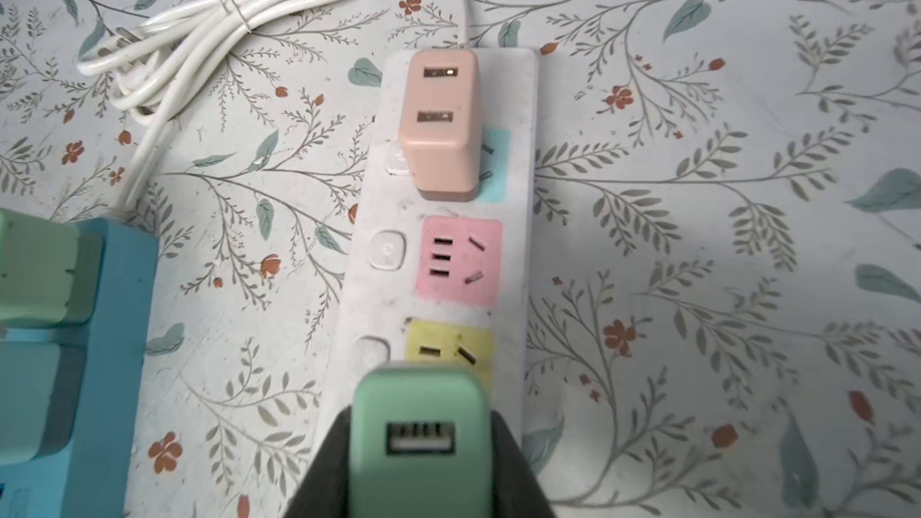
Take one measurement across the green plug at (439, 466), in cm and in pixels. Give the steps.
Actual span ≈ 2.6 cm
Edges: (348, 466), (493, 466)
Span in pixels = 493 - 348 = 145 px
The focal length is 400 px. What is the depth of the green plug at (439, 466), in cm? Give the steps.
Distance = focal length × actual span / span in pixels = 400 × 2.6 / 145 = 7.2 cm
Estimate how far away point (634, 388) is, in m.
0.165
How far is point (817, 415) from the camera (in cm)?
15.1
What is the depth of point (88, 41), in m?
0.304
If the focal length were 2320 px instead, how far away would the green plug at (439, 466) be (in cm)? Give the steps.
Distance = focal length × actual span / span in pixels = 2320 × 2.6 / 145 = 41.6 cm
